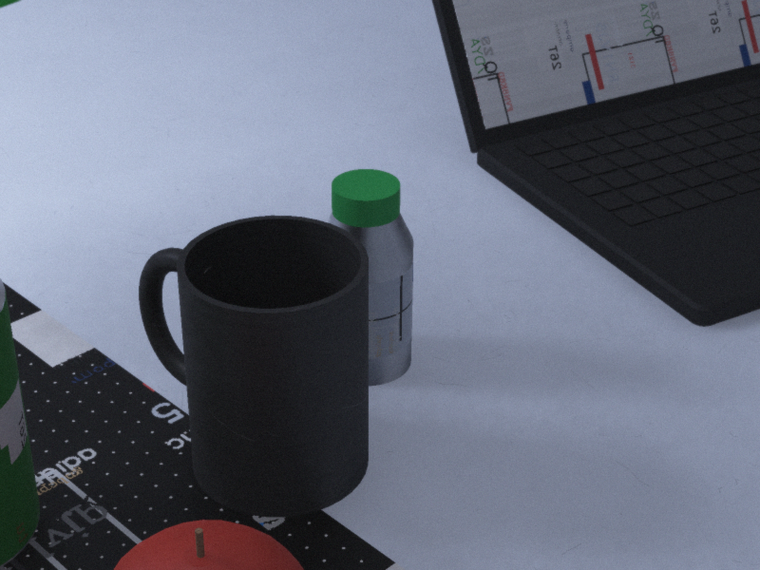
Question: Camera-to-pixel x=682, y=137 range (centimeters)?
Answer: 83.5

Question: What's the distance to pixel x=615, y=185 from the camera position (centimeters)?
Answer: 77.9

Question: What is the Euclidean distance between pixel x=615, y=185 and pixel x=508, y=96 (centimeters)?
Answer: 9.5

Question: How far does the camera sit from the mug at x=269, y=363 (centimeters)?
Answer: 52.0

Question: From this vantage point, how far off is pixel x=630, y=254 (centimeters)?
Answer: 71.7

